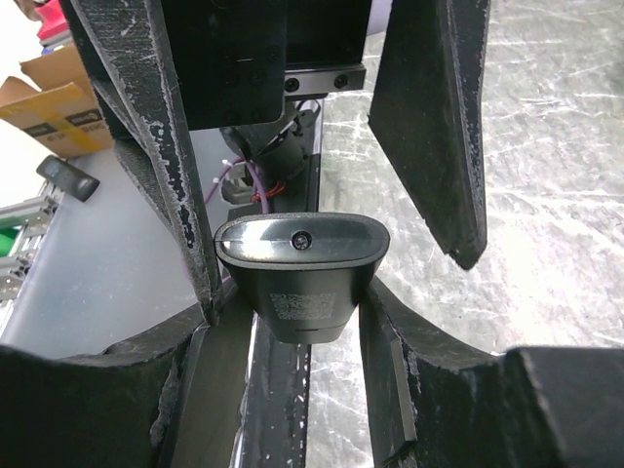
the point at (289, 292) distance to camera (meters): 0.10
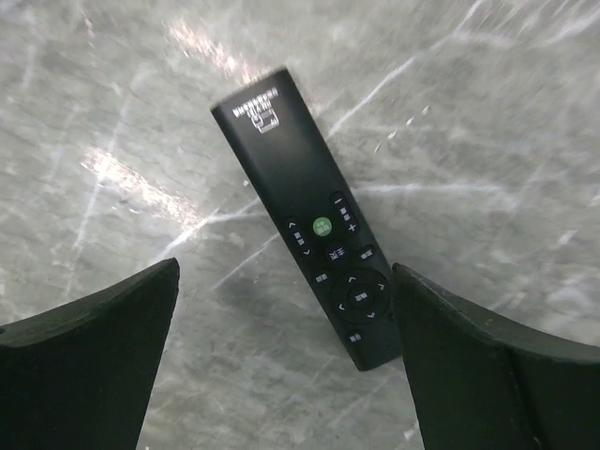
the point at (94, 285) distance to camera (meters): 0.19
